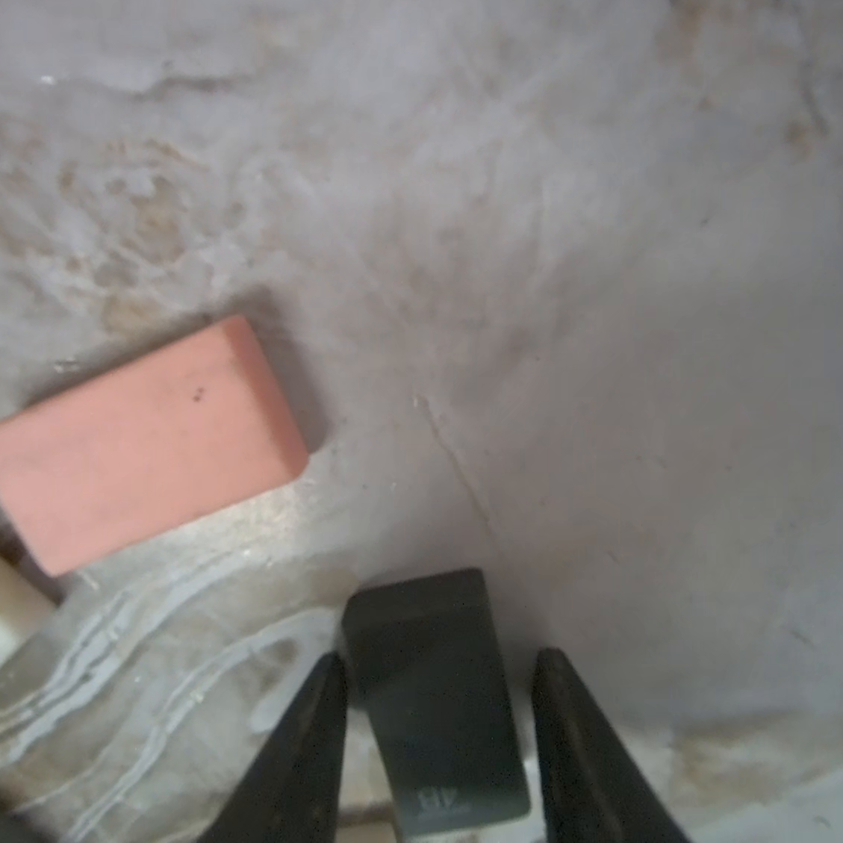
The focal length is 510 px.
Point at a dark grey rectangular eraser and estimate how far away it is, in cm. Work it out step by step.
Location: (425, 664)
Endpoints: (369, 718), (507, 690)
Size in the image = sqrt((507 - 369)^2 + (718 - 690)^2) = 141 px
Physical size: about 2.4 cm
Distance = focal length * physical size / size in the image = 510 * 2.4 / 141 = 8.7 cm
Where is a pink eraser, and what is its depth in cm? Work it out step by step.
Location: (172, 437)
Endpoints: (7, 512), (279, 390)
Size in the image = sqrt((279 - 7)^2 + (512 - 390)^2) = 298 px
Physical size: about 4.7 cm
Distance = focal length * physical size / size in the image = 510 * 4.7 / 298 = 8.0 cm
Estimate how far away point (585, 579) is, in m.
0.092
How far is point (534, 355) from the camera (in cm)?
8.2
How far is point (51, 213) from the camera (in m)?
0.077
